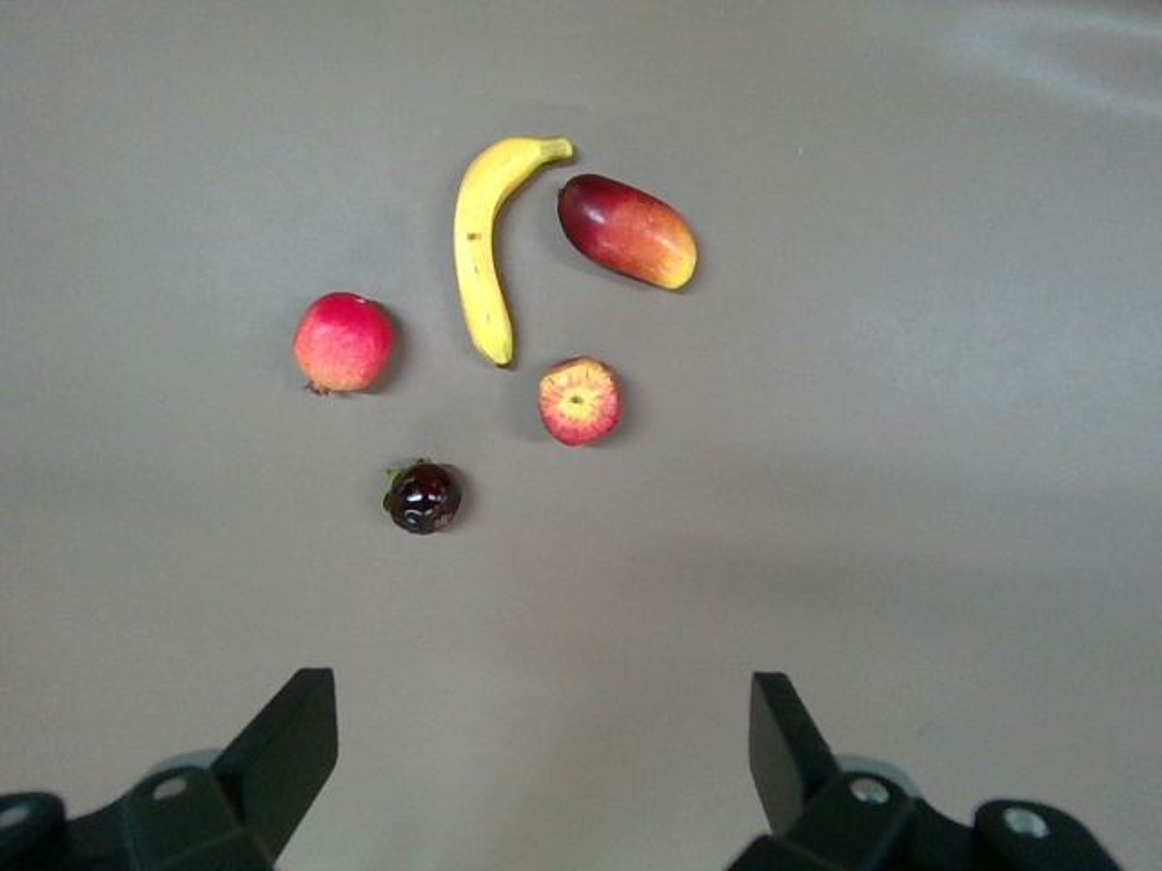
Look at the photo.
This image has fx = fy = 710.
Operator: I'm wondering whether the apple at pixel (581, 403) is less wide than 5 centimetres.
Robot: no
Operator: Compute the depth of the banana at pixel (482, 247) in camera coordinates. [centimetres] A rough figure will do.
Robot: 56
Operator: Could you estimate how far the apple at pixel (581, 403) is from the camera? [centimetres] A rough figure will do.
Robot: 55
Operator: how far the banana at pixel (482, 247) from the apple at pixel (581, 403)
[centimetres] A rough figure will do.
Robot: 15
